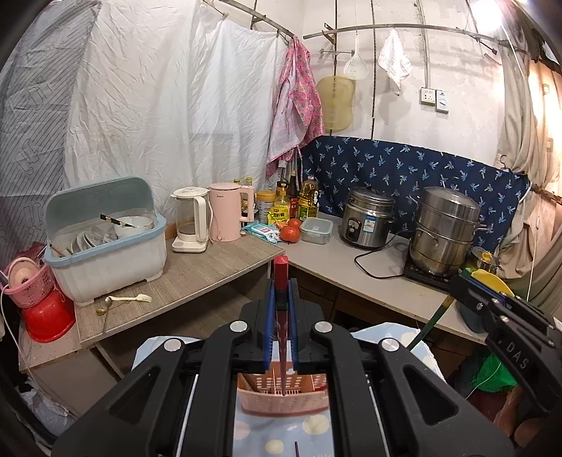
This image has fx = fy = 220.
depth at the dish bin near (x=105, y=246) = 0.41 metres.
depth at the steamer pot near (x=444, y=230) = 0.63 metres.
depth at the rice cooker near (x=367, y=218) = 0.92 metres.
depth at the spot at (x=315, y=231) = 1.00 metres.
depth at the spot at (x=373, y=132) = 1.14 metres.
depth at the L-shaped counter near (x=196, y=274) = 0.67 metres.
